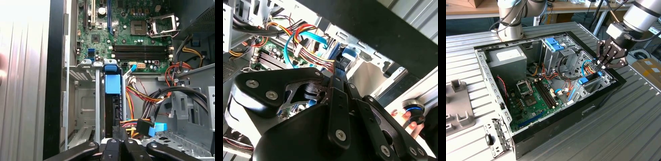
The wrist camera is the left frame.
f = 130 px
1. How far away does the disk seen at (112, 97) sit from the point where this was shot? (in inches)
About 7 in
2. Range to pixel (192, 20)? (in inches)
About 11 in
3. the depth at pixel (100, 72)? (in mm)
About 196 mm
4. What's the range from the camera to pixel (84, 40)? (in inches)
About 13 in
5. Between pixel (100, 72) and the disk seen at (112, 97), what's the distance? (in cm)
About 4 cm
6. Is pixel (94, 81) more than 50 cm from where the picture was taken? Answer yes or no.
No
